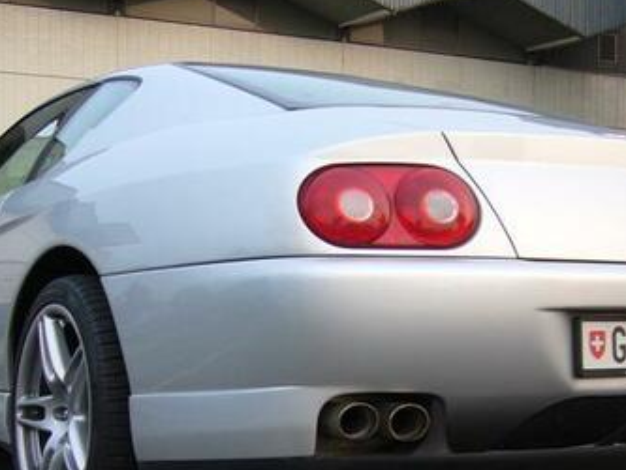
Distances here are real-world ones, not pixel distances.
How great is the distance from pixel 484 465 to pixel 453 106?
3.85ft

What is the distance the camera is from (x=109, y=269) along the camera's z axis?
3.17 metres

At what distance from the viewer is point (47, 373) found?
3.42 metres

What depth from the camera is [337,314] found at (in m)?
2.62

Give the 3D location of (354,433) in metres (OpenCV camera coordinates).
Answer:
(0.09, 0.44, 2.69)

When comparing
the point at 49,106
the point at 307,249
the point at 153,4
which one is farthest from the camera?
the point at 153,4

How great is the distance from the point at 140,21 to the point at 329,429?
32.7 feet

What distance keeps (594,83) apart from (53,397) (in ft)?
41.1

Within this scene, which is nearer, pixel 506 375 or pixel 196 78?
pixel 506 375

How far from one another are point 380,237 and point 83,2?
384 inches

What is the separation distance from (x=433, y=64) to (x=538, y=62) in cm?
155

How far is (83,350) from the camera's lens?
3203 millimetres

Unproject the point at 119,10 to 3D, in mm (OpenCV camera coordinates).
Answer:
(-1903, -2203, 12065)

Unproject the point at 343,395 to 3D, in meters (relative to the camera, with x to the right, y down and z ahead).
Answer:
(0.07, 0.35, 2.66)

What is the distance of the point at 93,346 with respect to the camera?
3.15 meters

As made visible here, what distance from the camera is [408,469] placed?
8.88 feet

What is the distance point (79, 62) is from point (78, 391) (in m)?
8.90

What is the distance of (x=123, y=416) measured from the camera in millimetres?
3071

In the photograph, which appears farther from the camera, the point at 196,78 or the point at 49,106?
the point at 49,106

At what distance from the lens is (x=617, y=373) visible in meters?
2.82

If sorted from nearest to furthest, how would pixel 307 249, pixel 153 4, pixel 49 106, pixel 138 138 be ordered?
pixel 307 249
pixel 138 138
pixel 49 106
pixel 153 4

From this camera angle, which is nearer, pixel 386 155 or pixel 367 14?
pixel 386 155

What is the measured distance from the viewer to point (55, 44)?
38.4 feet
